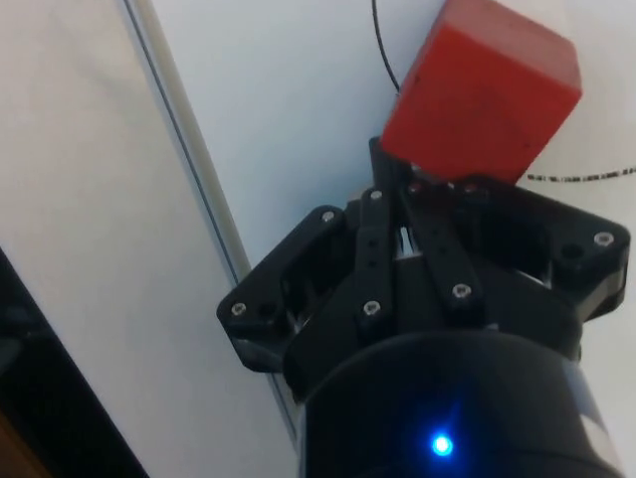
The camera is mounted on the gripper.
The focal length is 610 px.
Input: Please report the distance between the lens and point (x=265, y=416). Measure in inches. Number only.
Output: 17.4
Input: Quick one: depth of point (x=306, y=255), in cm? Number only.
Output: 17.5
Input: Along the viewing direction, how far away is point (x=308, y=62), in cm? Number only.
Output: 25.6
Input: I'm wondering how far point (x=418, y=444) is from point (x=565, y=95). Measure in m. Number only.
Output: 0.118
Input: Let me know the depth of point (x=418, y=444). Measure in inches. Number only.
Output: 3.9
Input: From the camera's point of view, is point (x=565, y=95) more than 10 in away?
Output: No
